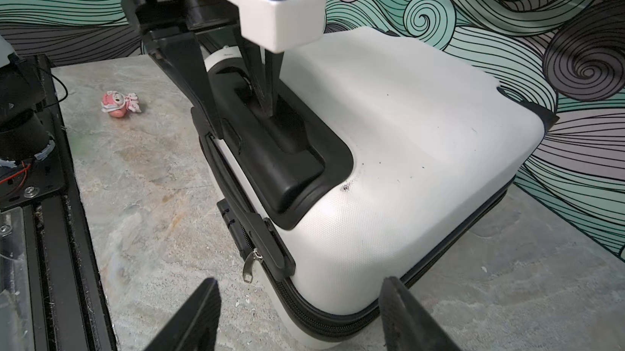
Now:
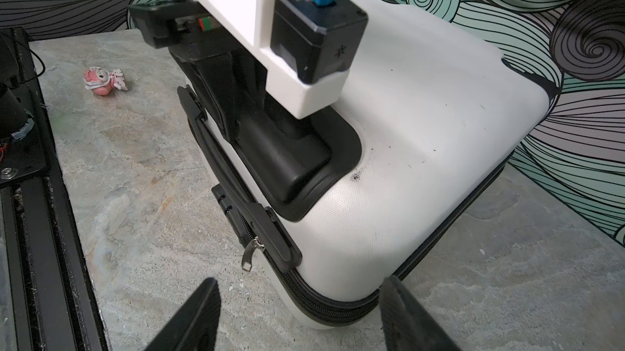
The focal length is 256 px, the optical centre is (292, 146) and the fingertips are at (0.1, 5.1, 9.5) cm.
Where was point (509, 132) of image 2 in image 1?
[503, 155]
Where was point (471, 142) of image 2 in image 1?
[461, 164]
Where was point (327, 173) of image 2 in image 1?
[319, 184]
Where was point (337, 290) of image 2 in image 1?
[333, 303]
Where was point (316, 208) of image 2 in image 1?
[308, 216]
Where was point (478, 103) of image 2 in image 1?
[470, 127]
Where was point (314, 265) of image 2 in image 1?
[309, 274]
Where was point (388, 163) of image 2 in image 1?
[377, 176]
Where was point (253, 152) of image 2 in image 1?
[250, 163]
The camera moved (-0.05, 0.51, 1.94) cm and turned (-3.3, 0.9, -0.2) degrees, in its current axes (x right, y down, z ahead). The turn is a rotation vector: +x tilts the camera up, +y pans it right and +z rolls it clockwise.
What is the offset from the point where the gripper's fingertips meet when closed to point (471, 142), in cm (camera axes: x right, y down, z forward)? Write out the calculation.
Match in image 1: (461, 164)
Lens distortion: small
Without the rotation = (461, 164) rotated by (3.3, -0.9, 0.2) degrees = (455, 150)
Shift in x = 455 - 471 = -16 px
Pixels from centre = 455 - 292 = 163 px
Depth = (focal length * move right - pixels from centre * move ahead) / shift = (256 * (-0.05) - 163 * 1.94) / (-16) = (-12.8 - 316.22) / (-16) = -329.02 / (-16) = 20.6 cm
Right of the camera = (x - centre x) * depth / focal length = (471 - 292) * 20.6 / 256 = 14.4 cm
Down from the camera = (y - centre y) * depth / focal length = (142 - 146) * 20.6 / 256 = -0.3 cm
From the fingertips = (right, down, depth) - fingertips = (14.4, -0.3, 20.6) - (0.1, 5.1, 9.5) = (14.3, -5.4, 11.1) cm
Between the fingers? no
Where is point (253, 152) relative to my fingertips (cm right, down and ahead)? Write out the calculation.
Match in image 1: (250, 163)
Lens distortion: small
Without the rotation = (250, 163) rotated by (3.3, -0.9, 0.2) degrees = (246, 148)
Shift in x = 246 - 253 = -7 px, too small to triangulate
Depth ~ 20.4 cm
Right of the camera = (x - centre x) * depth / focal length = (253 - 292) * 20.4 / 256 = -3.1 cm
Down from the camera = (y - centre y) * depth / focal length = (152 - 146) * 20.4 / 256 = 0.5 cm
From the fingertips = (right, down, depth) - fingertips = (-3.1, 0.5, 20.4) - (0.1, 5.1, 9.5) = (-3.2, -4.6, 10.9) cm
Between the fingers? no
